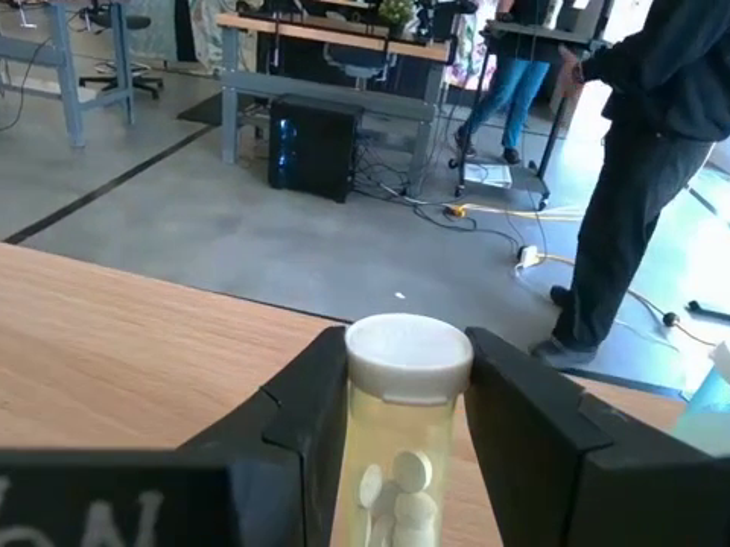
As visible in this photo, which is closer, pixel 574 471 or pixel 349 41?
pixel 574 471

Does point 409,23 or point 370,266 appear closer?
point 370,266

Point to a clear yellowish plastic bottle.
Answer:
(394, 441)

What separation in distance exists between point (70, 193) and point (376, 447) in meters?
2.927

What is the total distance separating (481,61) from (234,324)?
362.0cm

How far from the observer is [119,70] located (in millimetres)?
3494

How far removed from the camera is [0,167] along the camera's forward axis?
2.692 metres

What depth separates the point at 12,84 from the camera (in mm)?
3239

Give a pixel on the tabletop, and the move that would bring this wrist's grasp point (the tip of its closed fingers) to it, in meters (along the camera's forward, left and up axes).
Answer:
(70, 328), offset (0.080, 0.124, -0.003)

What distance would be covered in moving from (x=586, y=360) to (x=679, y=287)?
1.098 m

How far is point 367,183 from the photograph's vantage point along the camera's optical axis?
3.125 m

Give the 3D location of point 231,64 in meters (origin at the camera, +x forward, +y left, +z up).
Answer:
(3.088, 0.843, 1.321)

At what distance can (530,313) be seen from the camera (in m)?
2.181

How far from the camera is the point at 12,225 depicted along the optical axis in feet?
7.225

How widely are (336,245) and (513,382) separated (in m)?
2.400

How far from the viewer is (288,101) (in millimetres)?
2812

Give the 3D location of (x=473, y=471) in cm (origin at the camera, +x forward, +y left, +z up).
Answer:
(16.0, -3.5, -6.4)

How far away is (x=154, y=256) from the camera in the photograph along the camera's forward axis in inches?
84.74

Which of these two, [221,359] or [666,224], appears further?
[666,224]
